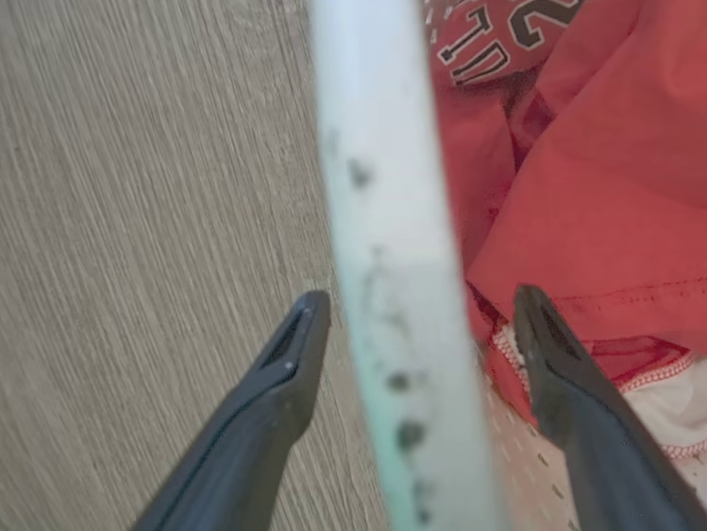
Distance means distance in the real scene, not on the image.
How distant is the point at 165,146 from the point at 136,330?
8.2cm

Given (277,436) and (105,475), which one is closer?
(277,436)

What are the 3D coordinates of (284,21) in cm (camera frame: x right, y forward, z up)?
(-2.9, 19.9, 10.5)

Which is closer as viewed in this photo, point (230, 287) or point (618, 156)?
point (618, 156)

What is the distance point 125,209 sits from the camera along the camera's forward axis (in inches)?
8.41

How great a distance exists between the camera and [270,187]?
0.697 ft

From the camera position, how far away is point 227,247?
0.22 meters

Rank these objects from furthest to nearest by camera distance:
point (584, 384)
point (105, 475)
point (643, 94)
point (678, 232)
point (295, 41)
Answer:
point (105, 475) → point (295, 41) → point (678, 232) → point (643, 94) → point (584, 384)

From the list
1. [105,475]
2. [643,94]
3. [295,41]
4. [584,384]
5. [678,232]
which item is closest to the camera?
[584,384]

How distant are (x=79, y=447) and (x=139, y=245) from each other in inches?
3.96

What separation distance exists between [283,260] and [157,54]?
3.97 inches

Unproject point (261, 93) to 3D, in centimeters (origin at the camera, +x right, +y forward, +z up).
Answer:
(-3.9, 20.5, 7.5)

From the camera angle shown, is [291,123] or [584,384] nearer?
[584,384]

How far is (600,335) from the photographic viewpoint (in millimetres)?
138

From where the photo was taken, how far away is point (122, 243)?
21.6 centimetres

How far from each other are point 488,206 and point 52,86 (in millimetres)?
186

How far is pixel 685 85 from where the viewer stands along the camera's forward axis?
0.10 metres

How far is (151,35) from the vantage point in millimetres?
203

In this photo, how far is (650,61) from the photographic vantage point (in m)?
0.09

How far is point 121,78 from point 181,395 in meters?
0.14

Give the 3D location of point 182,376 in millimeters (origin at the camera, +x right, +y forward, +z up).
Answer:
(-76, 228, -50)

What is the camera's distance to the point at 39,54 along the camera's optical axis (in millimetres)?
205

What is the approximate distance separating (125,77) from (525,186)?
173mm
